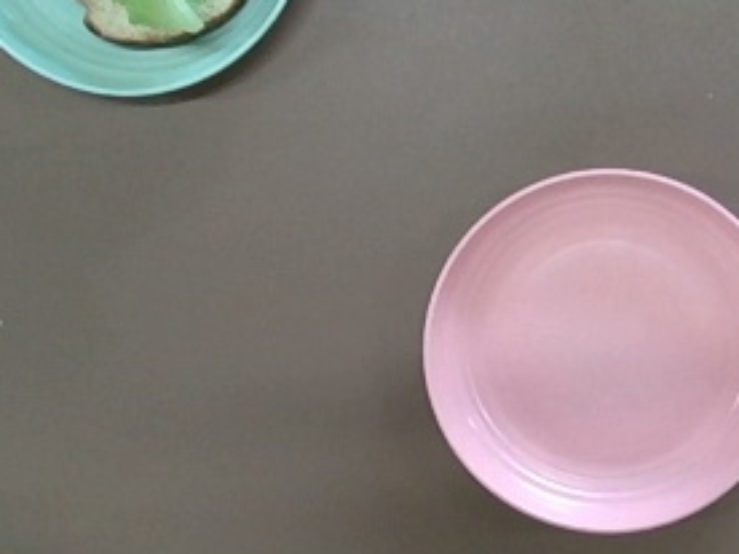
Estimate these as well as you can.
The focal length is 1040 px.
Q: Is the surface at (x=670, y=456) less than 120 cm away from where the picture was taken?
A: yes
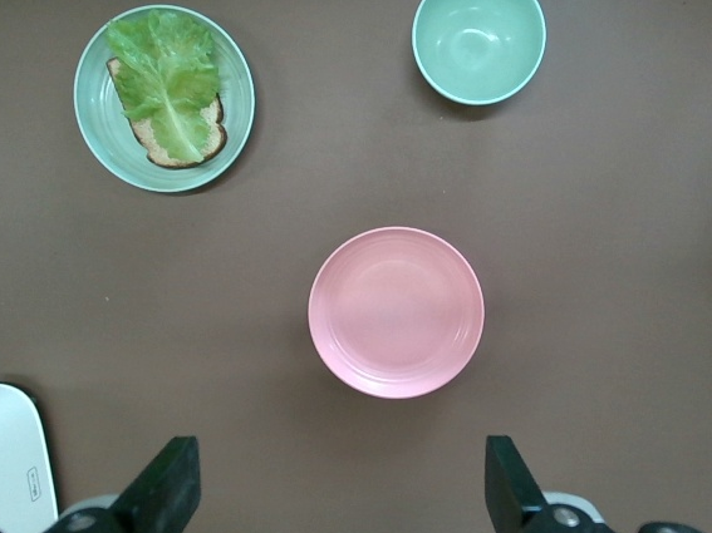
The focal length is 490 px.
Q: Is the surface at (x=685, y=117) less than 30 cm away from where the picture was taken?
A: no
